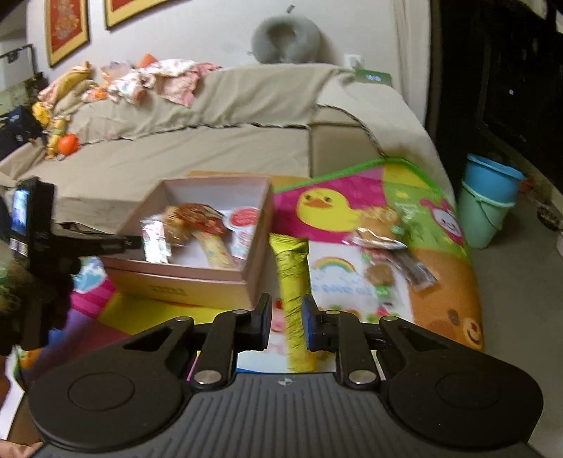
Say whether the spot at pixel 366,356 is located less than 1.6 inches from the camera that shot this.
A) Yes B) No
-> B) No
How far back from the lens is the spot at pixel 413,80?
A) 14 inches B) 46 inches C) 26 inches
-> C) 26 inches
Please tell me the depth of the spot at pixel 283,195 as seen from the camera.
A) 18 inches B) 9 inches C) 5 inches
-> A) 18 inches
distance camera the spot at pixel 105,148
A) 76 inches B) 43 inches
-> B) 43 inches
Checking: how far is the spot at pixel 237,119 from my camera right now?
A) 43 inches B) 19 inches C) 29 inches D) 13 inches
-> A) 43 inches
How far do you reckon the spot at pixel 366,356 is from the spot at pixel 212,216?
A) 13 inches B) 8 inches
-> A) 13 inches
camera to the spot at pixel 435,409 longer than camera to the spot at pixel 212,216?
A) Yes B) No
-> B) No
